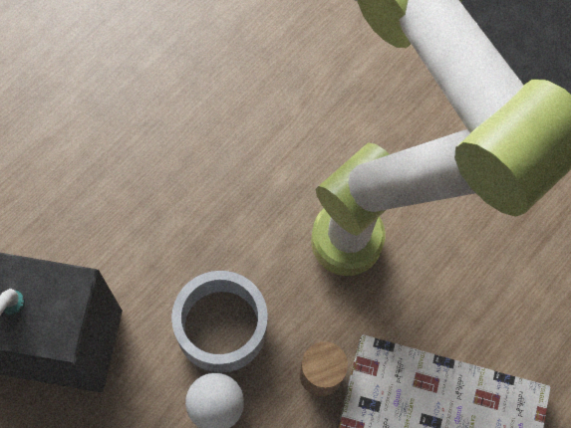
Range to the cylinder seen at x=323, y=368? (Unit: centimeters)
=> 87.7 centimetres
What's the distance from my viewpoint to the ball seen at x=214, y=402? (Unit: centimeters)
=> 86.3 centimetres
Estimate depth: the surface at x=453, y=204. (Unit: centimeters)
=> 99.9 centimetres
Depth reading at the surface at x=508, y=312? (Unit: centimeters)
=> 96.0 centimetres
